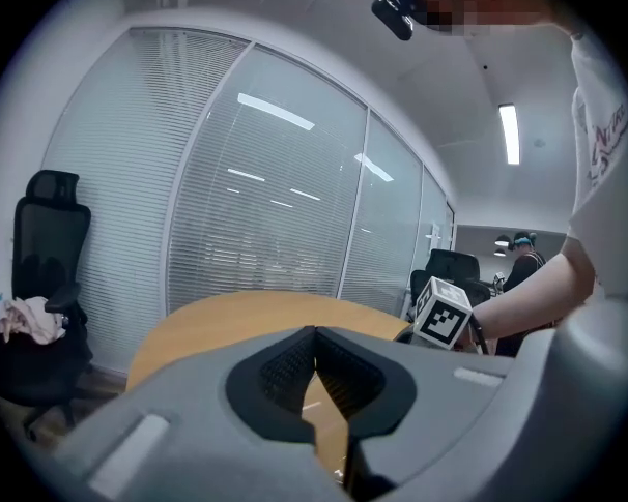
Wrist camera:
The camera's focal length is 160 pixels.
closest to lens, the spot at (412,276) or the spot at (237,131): The spot at (237,131).
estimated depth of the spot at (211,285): 73.9 centimetres.
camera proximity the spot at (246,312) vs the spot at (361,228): The spot at (246,312).
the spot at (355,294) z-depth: 126.3 centimetres.
